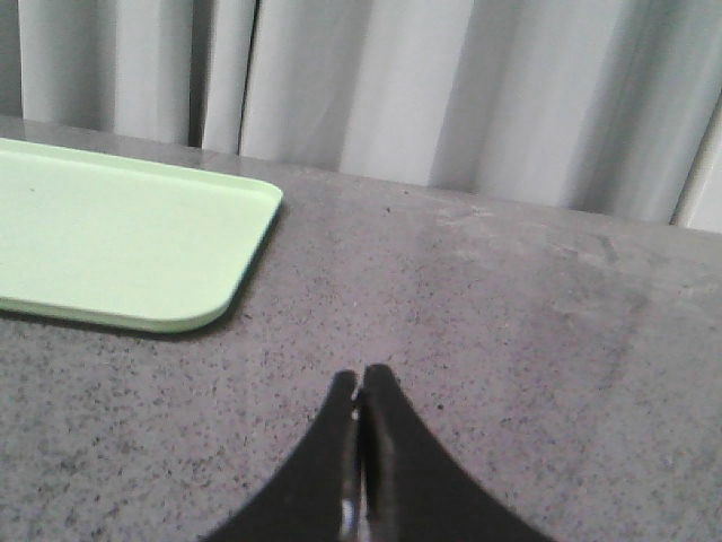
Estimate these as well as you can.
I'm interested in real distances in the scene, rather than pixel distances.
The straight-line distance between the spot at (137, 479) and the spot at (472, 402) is 16 centimetres.
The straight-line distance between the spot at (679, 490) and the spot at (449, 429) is 11 centimetres.
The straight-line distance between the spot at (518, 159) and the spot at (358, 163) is 19 centimetres.
